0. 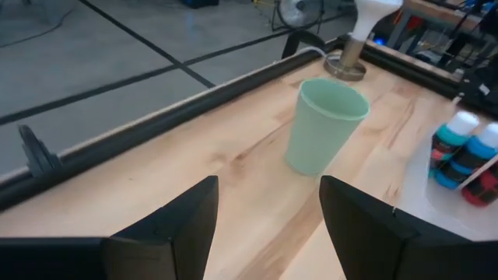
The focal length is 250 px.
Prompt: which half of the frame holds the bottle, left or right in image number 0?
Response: right

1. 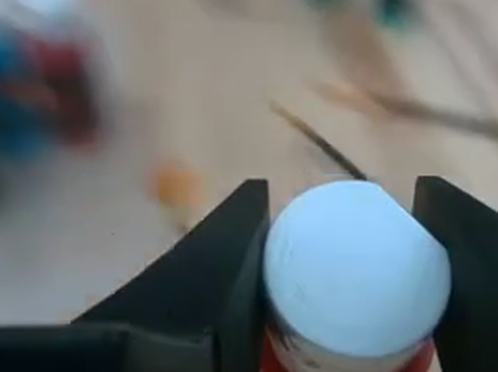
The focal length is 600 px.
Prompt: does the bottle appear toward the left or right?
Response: left

